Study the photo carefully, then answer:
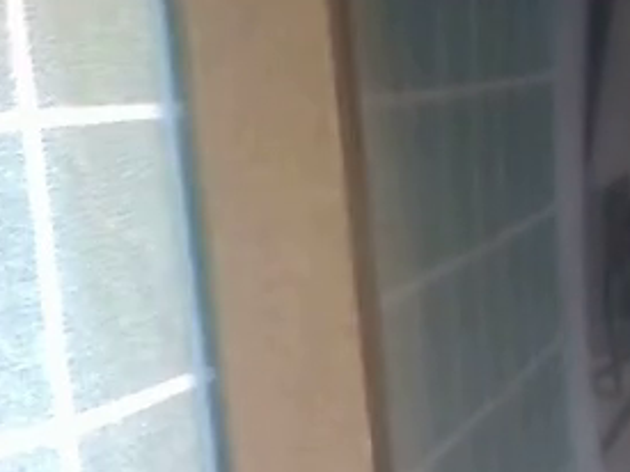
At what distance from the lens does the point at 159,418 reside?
0.754ft

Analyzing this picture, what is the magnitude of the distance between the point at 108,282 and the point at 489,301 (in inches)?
2.38

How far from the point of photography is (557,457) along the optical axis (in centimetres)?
21.1

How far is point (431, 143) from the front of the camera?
0.707 feet

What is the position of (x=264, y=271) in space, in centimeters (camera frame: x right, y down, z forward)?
(-0.8, 0.6, 22.8)

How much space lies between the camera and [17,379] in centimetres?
20.3

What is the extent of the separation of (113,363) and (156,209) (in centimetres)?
2.8

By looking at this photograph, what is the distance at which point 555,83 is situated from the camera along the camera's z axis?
0.206 metres

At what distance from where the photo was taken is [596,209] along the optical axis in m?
0.206

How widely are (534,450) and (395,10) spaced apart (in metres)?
0.071

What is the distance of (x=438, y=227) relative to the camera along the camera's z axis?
21.7cm

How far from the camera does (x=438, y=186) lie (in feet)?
0.708

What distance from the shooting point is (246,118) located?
227 millimetres

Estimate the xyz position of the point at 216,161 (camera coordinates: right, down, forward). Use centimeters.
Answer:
(-1.6, -1.2, 23.1)

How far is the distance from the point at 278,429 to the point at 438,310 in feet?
0.116

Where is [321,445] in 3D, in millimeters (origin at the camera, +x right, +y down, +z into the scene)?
(1, 35, 227)

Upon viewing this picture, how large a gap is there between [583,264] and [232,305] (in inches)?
2.33

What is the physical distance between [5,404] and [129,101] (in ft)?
0.185
